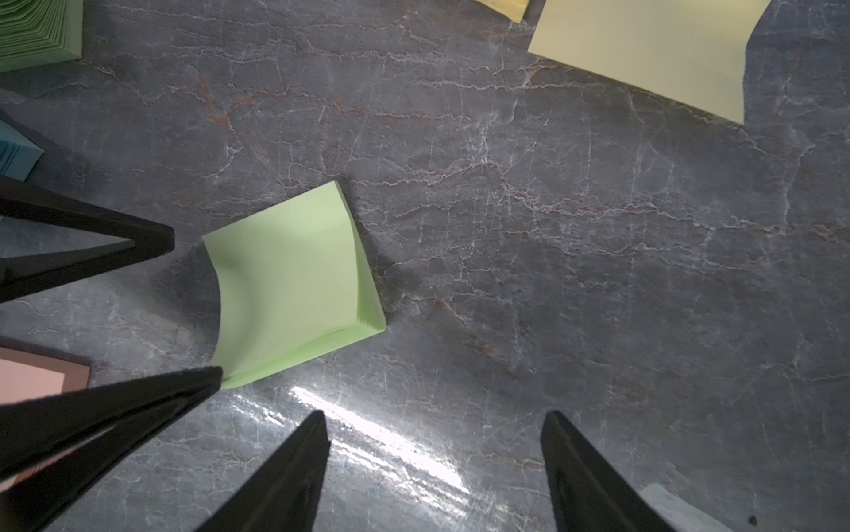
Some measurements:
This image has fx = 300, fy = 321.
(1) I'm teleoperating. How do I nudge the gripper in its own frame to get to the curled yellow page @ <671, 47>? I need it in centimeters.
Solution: 12.0 centimeters right, then 11.0 centimeters up, then 11.9 centimeters forward
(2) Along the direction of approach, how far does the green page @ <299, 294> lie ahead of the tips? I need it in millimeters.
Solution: 62 millimeters
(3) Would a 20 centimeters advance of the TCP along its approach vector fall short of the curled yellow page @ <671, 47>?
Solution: nope
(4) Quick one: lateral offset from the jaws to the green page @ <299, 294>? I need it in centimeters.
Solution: 6.7 centimeters left
